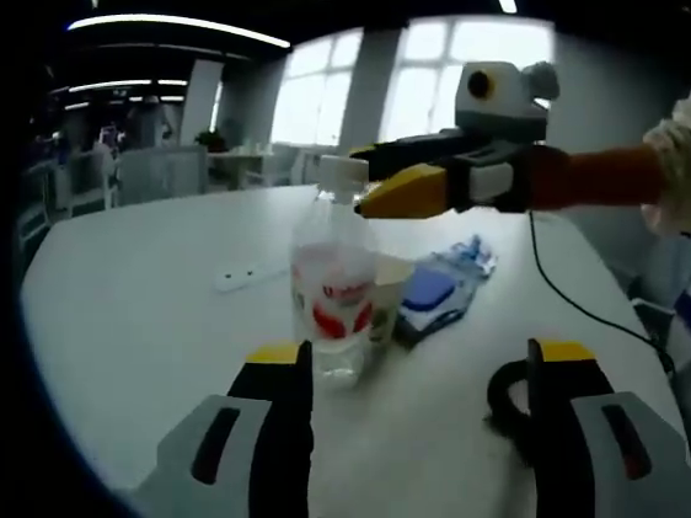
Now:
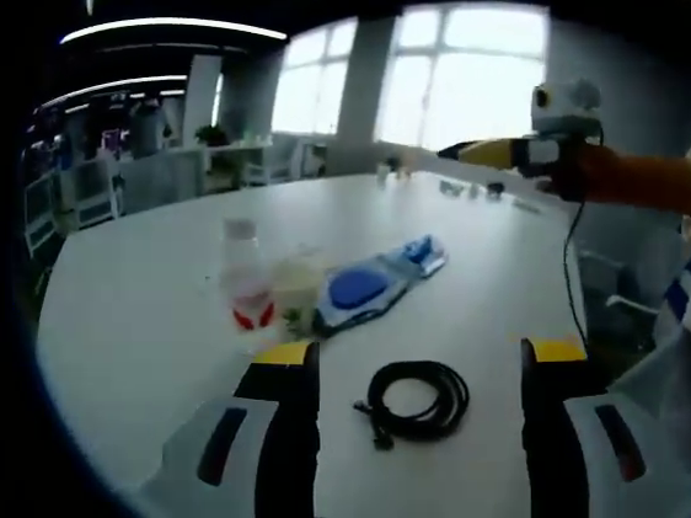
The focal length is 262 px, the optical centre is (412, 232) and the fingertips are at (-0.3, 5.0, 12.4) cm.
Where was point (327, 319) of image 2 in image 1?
[412, 322]
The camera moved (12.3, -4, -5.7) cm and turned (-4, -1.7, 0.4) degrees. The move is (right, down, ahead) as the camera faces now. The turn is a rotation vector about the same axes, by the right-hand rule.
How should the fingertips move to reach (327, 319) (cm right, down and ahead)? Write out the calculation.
Same point in image 1: (412, 322)
Lens distortion: too large to triangulate
Depth ≈ 33.2 cm
Right of the camera ≈ -11.7 cm
Down from the camera ≈ 11.9 cm
Offset = (right, down, depth) − fingertips = (-11.7, 11.9, 33.2) − (-0.3, 5.0, 12.4) = (-11.4, 6.9, 20.8) cm
Would the fingertips close on that exact spot? no
